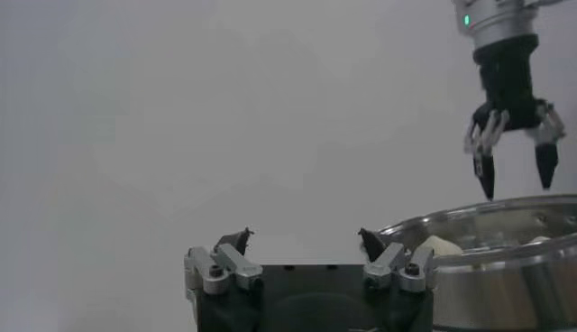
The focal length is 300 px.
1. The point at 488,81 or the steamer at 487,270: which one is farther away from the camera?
the point at 488,81
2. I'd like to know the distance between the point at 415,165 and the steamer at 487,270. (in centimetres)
47.9 cm
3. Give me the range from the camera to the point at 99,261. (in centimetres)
63.1 cm
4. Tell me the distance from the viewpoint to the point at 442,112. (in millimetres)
734 mm
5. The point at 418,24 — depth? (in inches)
29.3 in
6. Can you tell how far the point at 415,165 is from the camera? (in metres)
0.711 m
